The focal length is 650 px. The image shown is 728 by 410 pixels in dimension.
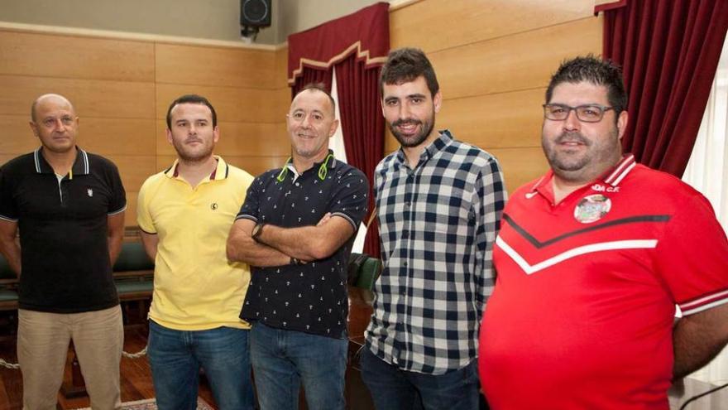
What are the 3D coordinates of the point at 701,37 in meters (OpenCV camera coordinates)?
(1.61, -0.80, 3.12)

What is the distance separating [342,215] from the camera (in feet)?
7.50

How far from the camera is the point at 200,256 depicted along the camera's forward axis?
2.54 meters

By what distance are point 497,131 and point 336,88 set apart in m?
2.16

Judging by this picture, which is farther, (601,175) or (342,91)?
(342,91)

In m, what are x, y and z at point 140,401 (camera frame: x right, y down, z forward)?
(-1.49, 1.31, 4.36)

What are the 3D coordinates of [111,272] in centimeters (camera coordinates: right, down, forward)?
(-123, 33, 317)

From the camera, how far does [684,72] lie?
10.4 feet

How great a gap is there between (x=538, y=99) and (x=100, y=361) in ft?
9.54

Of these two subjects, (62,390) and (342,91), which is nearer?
(62,390)

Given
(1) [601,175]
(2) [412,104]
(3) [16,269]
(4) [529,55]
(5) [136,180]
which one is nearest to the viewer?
(1) [601,175]

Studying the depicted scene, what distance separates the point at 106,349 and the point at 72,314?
0.24m

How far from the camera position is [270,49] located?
7590mm

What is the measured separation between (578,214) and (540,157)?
101 inches

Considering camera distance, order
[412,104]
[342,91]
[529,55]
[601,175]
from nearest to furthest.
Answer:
[601,175] < [412,104] < [529,55] < [342,91]

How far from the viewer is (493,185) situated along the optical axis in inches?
77.9

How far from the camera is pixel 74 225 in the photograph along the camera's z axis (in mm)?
2996

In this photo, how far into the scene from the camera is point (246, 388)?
253cm

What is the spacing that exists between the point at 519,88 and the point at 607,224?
2.87 metres

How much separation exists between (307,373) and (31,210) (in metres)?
1.60

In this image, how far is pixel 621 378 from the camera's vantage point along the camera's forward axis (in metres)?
1.50

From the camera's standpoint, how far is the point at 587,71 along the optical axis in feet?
5.50
